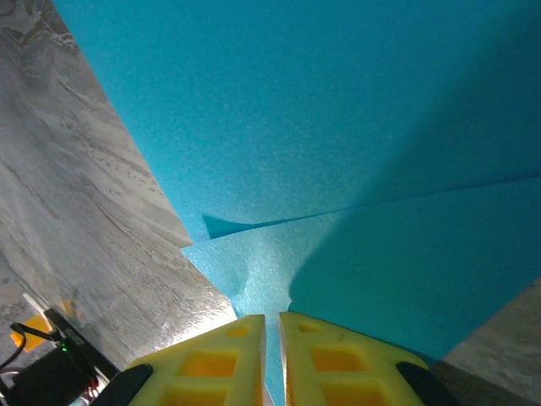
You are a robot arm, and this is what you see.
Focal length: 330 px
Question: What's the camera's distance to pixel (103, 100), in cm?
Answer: ~10.7 centimetres

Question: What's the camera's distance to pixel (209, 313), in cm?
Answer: ~12.5 centimetres

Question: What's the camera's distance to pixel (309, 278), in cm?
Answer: ~7.9 centimetres

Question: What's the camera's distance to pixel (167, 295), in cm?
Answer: ~14.5 centimetres

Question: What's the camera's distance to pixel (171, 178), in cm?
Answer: ~10.0 centimetres

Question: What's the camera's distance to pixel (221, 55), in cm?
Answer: ~6.8 centimetres

